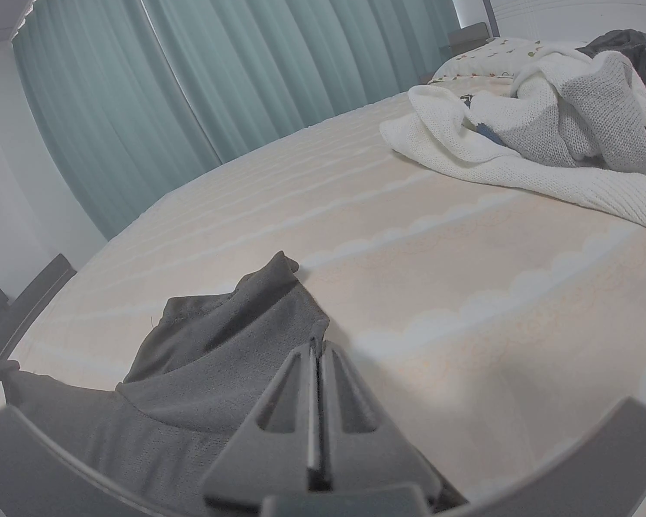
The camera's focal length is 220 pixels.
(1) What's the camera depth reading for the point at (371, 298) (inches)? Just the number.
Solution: 5.1
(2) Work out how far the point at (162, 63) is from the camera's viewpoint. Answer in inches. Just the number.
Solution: 32.7
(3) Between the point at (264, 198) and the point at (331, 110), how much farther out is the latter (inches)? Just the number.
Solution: 31.6
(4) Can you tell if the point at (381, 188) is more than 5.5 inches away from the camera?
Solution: yes
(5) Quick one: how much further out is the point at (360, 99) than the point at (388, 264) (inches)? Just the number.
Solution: 37.6
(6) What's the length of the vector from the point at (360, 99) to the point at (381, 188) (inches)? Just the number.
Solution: 48.2
